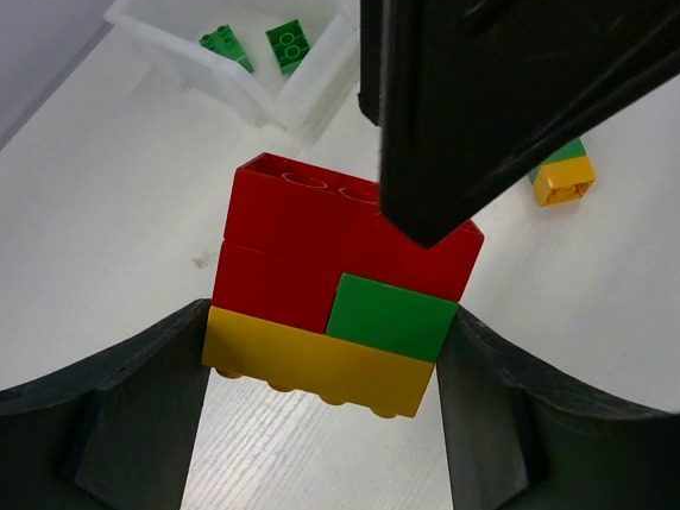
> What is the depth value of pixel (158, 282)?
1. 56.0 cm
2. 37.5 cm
2
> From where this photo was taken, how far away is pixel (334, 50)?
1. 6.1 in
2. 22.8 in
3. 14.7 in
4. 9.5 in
3
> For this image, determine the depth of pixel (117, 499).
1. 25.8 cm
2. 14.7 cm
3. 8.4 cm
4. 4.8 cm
3
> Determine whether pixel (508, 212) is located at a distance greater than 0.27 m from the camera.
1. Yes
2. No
1
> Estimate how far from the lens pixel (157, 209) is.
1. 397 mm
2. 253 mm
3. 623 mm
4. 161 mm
1
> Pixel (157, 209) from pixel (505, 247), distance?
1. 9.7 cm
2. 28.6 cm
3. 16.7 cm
2
